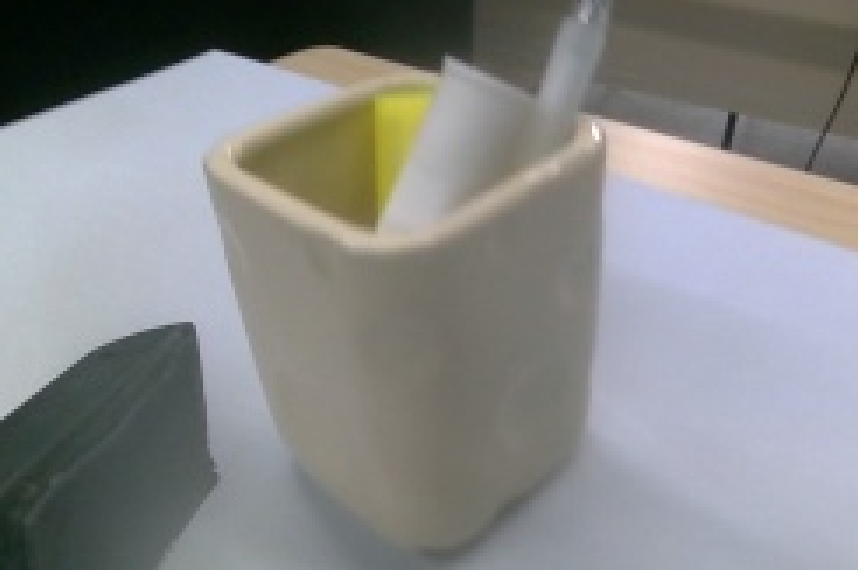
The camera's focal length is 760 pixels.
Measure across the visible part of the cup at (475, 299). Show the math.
True size ~ 9.4 cm
Edges: (254, 354), (597, 269)
Apparent size = sqrt((597 - 254)**2 + (354 - 269)**2) = 353 px
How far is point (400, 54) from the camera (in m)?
1.155
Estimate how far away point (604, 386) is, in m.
0.268
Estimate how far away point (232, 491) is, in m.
0.239
